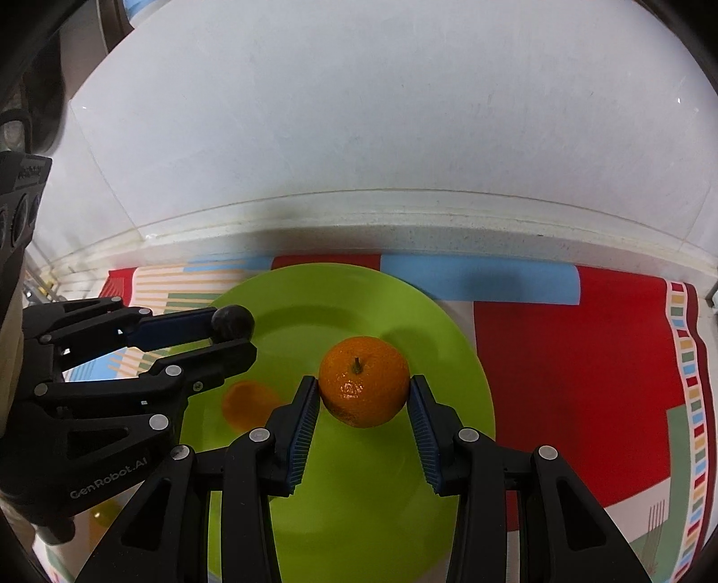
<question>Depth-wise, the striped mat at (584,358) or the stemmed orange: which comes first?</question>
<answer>the stemmed orange</answer>
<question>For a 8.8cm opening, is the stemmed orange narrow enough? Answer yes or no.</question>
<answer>yes</answer>
